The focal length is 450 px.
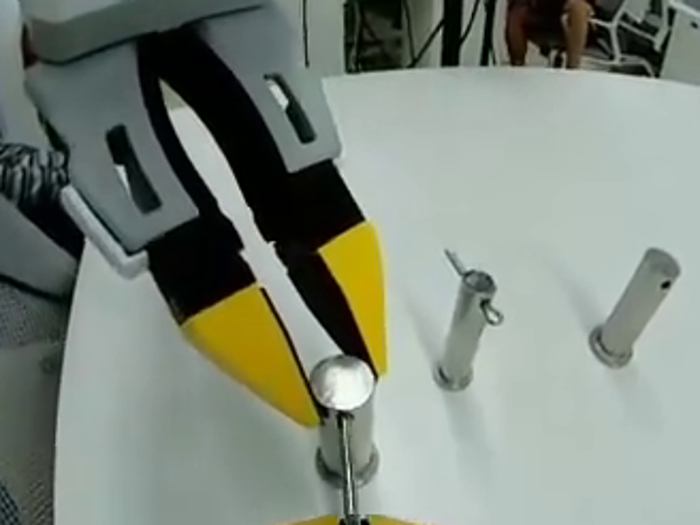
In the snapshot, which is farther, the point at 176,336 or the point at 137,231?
the point at 176,336

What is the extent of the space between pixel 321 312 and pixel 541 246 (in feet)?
0.603

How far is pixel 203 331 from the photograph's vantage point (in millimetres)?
107

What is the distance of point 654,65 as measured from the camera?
2598 mm

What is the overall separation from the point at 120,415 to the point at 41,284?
0.378 feet

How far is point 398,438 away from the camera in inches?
7.11

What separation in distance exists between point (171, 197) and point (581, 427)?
0.628ft

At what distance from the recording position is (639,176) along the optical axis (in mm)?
341

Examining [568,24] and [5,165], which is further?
[568,24]

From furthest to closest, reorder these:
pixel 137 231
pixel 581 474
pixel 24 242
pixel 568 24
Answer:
1. pixel 568 24
2. pixel 24 242
3. pixel 581 474
4. pixel 137 231

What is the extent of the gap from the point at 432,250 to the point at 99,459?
8.41 inches

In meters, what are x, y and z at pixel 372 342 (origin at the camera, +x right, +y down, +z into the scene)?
(0.007, 0.024, 0.135)

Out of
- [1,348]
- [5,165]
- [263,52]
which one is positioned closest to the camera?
[263,52]

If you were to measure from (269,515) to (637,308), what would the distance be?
0.186 meters

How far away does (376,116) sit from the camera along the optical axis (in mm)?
401

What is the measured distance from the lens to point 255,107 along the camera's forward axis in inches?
5.02

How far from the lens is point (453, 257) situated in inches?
7.01

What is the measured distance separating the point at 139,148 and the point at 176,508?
14.2 centimetres

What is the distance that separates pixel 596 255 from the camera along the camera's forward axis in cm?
26.4

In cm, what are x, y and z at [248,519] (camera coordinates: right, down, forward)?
(-4.0, 10.1, 15.4)

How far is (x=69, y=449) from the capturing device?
173mm

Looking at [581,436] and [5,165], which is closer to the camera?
[581,436]

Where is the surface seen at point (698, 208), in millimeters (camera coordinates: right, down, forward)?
(309, -60, 312)
